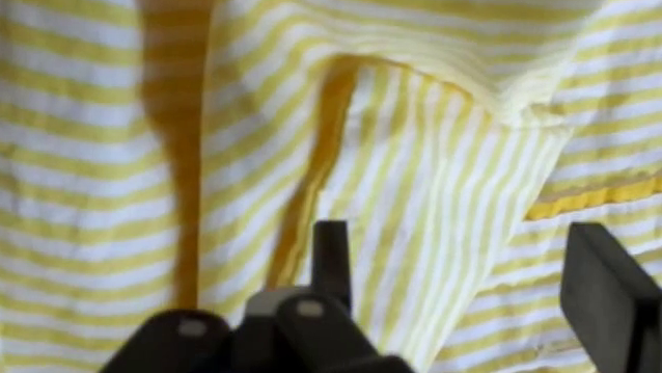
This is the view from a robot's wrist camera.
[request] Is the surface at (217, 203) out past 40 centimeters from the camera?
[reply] no
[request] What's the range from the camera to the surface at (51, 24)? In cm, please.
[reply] Close to 15.1 centimeters.
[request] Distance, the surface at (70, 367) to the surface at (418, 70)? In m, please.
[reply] It comes to 0.113 meters.
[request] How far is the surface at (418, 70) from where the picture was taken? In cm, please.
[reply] 18.3 centimeters from the camera.
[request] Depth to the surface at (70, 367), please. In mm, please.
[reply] 189 millimeters from the camera.
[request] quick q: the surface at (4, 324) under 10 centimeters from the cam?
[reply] no
